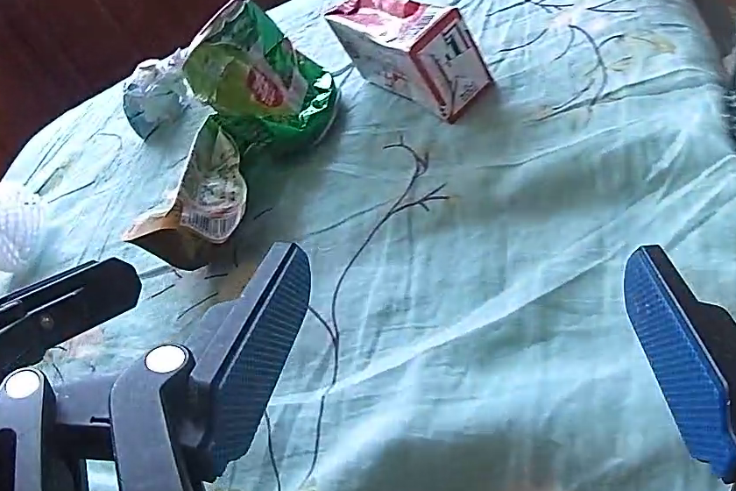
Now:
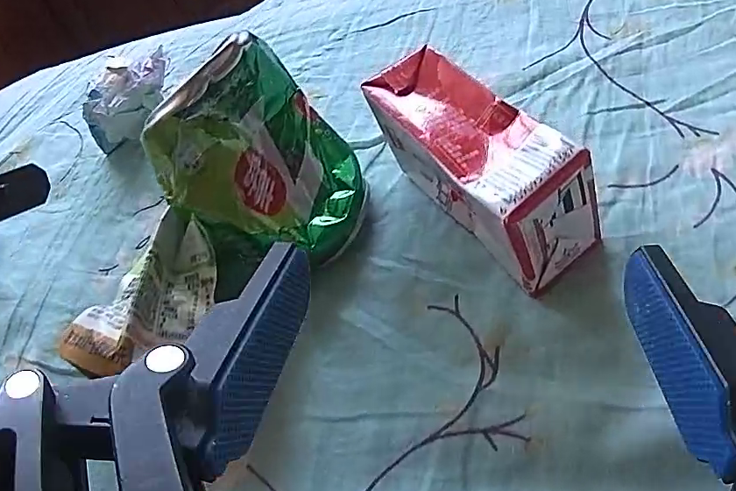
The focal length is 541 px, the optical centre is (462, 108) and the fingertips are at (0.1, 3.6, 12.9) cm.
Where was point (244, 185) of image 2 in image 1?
[253, 88]
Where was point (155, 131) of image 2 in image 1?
[192, 56]
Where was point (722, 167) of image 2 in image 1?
[575, 22]
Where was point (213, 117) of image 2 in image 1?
[229, 45]
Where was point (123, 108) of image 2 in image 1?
[157, 92]
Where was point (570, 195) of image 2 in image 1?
[454, 41]
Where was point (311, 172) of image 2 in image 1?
[299, 84]
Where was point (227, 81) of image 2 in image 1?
[236, 24]
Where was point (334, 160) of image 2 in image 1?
[314, 77]
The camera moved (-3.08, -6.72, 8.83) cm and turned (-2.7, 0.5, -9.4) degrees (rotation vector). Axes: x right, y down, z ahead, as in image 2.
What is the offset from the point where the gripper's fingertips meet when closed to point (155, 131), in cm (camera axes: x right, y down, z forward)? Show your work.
Match in image 1: (192, 56)
Lens distortion: too large to triangulate
Depth by eye: about 15.5 cm
Right of the camera: about -10.0 cm
Down from the camera: about 0.8 cm
Offset = (right, down, depth) - fingertips = (-10.0, 0.8, 15.5) - (0.1, 3.6, 12.9) = (-10.1, -2.8, 2.6) cm
Would the fingertips close on that exact spot? no
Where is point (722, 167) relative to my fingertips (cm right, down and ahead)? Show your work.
Match in image 1: (575, 22)
Lens distortion: large, but it has little effect on this depth
With the camera's turn undone = (575, 22) rotated by (2.7, -0.5, 9.4) degrees = (586, 15)
Shift in y = 15 - 167 = -152 px
Pixels from centre = 15 - 108 = -93 px
Depth = (focal length * move down - pixels from centre * move ahead) / shift = (541 * (-6.72) - (-93) * 8.83) / (-152) = (-3635.52 - (-821.19)) / (-152) = -2814.33 / (-152) = 18.5 cm
Right of the camera: about 9.7 cm
Down from the camera: about 2.2 cm
Offset = (right, down, depth) - fingertips = (9.7, 2.2, 18.5) - (0.1, 3.6, 12.9) = (9.6, -1.4, 5.6) cm
Would the fingertips close on that exact spot? no
